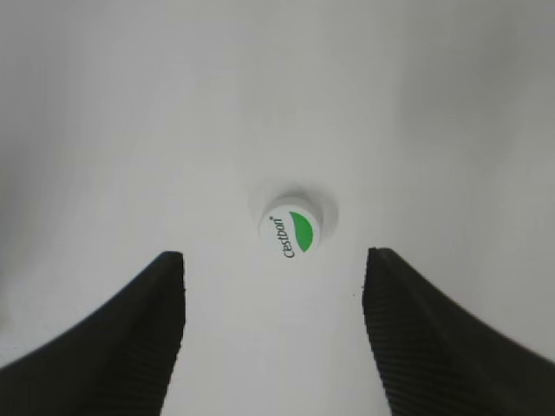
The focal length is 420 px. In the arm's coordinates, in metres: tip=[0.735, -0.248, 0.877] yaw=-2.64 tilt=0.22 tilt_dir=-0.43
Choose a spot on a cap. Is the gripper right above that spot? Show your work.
Cap: pixel (290, 230)
Spot straight below the gripper: (295, 202)
Error right in the image ~ -0.003 m
Error up in the image ~ -0.014 m
Image right, in the arm's axes = (cos(yaw), sin(yaw)) = (cos(-2.64), sin(-2.64)) = (-0.877, -0.481)
Image up, in the arm's axes = (-sin(yaw), cos(yaw)) = (0.481, -0.877)
Move = error right * image right + error up * image up = -0.003 * (-0.877, -0.481) + (-0.014) * (0.481, -0.877) = (-0.004, 0.014) m
Goal = tip + move = (0.735, -0.248) + (-0.004, 0.014) = (0.731, -0.234) m
Distance to move = sqrt((-0.004)**2 + 0.014**2) = 0.015 m
Lined up (within 0.02 m)? 0.015 < 0.02, so yes
